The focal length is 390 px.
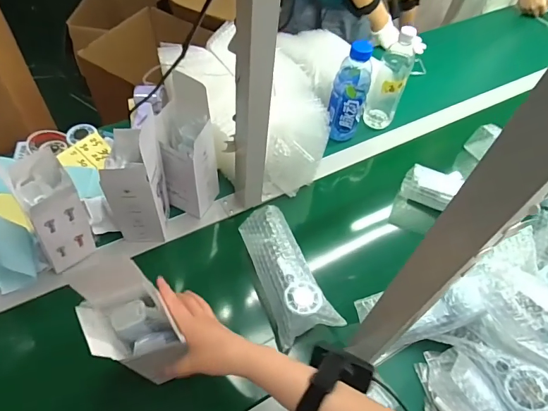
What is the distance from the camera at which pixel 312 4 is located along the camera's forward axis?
1.10 metres

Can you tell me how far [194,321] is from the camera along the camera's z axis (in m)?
0.46

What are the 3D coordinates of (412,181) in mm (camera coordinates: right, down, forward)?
(266, -46, 763)

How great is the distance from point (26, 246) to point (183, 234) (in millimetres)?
246

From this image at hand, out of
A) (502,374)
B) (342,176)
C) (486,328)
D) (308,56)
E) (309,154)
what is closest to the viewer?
(502,374)

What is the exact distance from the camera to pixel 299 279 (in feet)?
1.96

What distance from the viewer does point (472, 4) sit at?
1360mm

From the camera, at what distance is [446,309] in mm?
563

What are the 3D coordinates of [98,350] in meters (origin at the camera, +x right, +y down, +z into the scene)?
(-0.184, 0.151, 0.404)

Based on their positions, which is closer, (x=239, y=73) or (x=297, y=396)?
(x=297, y=396)

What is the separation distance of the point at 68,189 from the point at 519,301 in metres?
0.64

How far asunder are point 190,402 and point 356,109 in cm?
65.2

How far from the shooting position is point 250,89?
20.69 inches

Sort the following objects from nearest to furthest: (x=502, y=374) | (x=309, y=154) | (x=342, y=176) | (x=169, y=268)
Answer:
(x=502, y=374) → (x=309, y=154) → (x=169, y=268) → (x=342, y=176)

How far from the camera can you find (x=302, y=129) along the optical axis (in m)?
0.71

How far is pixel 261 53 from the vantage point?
0.49 meters

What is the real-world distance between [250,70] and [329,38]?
546 mm

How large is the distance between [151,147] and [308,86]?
1.193 ft

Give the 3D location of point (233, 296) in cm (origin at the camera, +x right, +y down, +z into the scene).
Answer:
(-11.6, 25.7, 110.3)

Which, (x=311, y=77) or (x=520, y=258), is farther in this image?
(x=311, y=77)

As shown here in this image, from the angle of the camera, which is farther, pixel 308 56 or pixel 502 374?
pixel 308 56

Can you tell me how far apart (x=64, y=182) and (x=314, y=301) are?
39.6 cm

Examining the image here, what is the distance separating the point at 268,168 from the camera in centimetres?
73.7
